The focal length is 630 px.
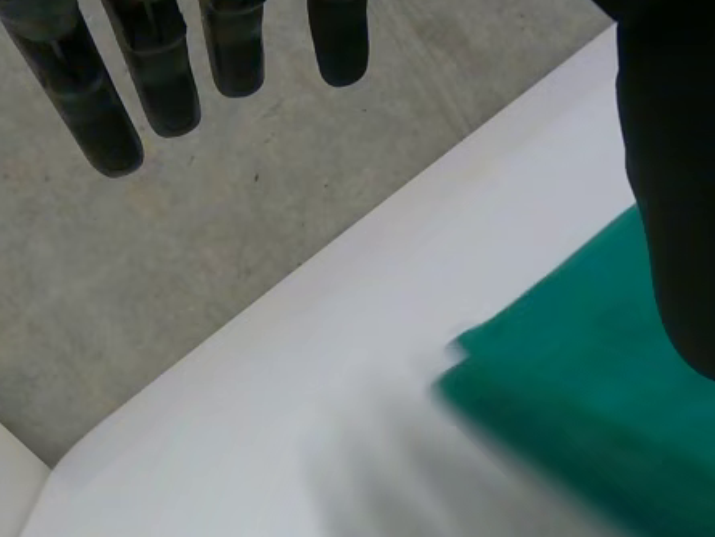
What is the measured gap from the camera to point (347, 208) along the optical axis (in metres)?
0.674

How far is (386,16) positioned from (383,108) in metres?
0.089

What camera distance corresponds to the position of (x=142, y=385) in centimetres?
66.4

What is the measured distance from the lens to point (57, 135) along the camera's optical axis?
1.972 ft

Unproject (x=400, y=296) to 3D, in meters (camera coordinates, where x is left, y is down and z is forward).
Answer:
(-0.031, 0.021, 0.459)

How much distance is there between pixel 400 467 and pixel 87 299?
45.8 centimetres

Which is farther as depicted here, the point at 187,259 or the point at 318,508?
the point at 187,259

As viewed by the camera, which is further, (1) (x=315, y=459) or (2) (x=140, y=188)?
(2) (x=140, y=188)

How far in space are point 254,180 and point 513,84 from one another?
29.6cm

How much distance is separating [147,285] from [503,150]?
376mm

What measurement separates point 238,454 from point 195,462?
1.90 inches

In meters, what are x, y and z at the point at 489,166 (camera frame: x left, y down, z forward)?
(-0.118, -0.091, 0.569)

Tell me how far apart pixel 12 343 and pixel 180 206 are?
8.66 inches

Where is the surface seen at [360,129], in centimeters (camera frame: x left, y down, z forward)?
(-0.3, -14.3, 66.2)

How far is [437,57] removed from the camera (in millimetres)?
665

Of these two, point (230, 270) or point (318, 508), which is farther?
point (230, 270)

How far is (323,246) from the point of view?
676mm

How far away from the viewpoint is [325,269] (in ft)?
1.996

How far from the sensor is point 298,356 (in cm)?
47.7

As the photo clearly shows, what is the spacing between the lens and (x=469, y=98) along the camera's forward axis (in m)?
0.681

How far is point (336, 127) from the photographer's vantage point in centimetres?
65.6
